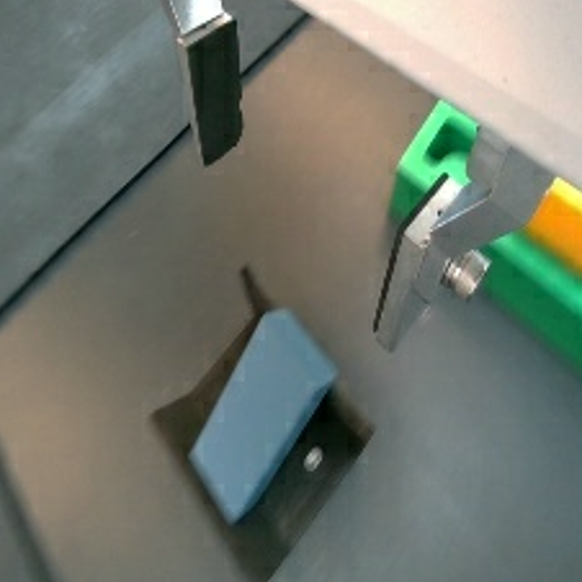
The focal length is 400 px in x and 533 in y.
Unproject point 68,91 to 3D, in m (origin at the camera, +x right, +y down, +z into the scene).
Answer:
(-0.203, -0.137, 0.359)

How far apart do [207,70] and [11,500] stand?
0.32 metres

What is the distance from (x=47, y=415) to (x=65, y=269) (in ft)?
0.34

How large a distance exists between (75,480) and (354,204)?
0.30 meters

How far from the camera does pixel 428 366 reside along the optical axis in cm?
32.8

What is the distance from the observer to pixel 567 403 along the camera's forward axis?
31.3 centimetres

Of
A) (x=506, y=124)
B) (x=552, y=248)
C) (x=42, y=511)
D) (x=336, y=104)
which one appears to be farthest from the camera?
(x=336, y=104)

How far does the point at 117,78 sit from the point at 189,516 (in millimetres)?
302

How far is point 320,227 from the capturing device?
372 millimetres

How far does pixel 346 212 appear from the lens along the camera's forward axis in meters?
0.38

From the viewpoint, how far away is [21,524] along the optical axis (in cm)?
30.7

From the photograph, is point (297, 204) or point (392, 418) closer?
point (392, 418)

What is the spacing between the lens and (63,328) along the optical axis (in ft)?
1.17

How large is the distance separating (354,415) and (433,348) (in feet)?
0.37

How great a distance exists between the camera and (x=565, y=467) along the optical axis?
30.0 centimetres

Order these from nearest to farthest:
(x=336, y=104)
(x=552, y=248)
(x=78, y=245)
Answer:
(x=552, y=248), (x=78, y=245), (x=336, y=104)

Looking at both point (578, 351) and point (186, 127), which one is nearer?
point (578, 351)

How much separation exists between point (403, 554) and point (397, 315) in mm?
214

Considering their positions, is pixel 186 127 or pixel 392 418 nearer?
pixel 392 418

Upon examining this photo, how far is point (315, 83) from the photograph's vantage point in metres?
0.42

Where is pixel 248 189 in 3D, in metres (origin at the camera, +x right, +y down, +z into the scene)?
(-0.041, -0.074, 0.389)

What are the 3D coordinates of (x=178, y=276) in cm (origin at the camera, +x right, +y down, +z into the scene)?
(-10.2, -1.0, 36.5)

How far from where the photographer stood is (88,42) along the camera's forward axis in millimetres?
361
